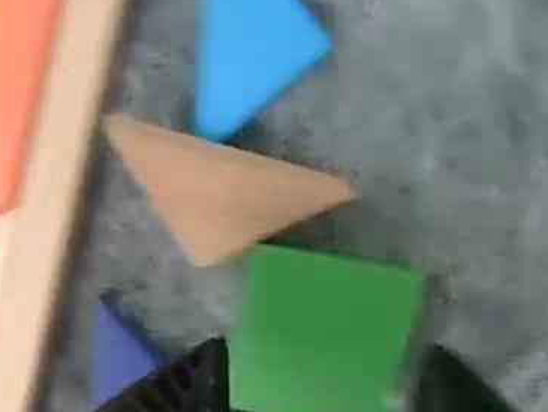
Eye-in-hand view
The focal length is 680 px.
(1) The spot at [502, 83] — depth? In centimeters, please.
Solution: 14
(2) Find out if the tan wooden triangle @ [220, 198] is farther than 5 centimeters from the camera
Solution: yes
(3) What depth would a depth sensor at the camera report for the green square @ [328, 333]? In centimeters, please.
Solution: 14
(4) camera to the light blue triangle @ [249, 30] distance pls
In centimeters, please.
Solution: 13
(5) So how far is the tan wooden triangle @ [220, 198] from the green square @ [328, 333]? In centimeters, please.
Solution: 4
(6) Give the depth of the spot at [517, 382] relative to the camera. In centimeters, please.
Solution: 15
